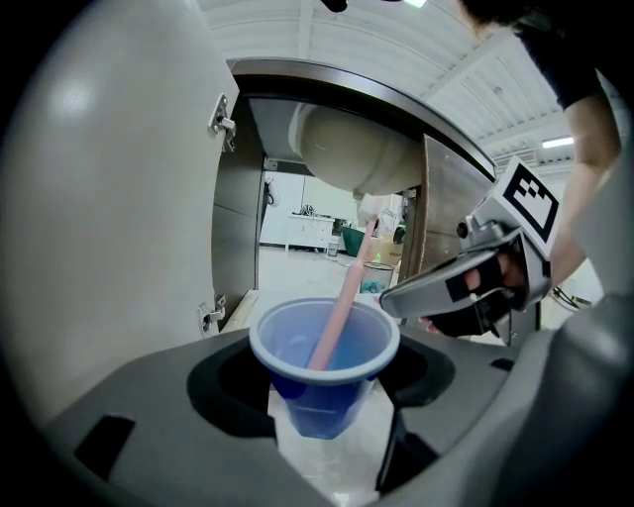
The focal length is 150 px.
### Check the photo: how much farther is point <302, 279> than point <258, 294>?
Point <302, 279> is farther by 95.6 centimeters.

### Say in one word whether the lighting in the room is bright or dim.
Bright

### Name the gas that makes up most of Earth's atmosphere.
Nitrogen makes up most of Earth's atmosphere.

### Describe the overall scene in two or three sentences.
A gripper holds a blue plastic cup with a pink stick-like object in it, in front of an open cabinet under a rounded basin. A person on the right holds another device with a black-and-white marker on it. Through the cabinet, a bright room with white furniture is visible.

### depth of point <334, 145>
Roughly 32.0 centimeters from the viewpoint.

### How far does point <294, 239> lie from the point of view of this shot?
It's 325.6 centimeters away.

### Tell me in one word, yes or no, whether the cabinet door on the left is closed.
No

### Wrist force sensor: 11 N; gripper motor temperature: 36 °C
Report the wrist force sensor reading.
The wrist force sensor reads 11 N.

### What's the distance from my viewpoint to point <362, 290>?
Point <362, 290> sits about 103.8 centimeters away.

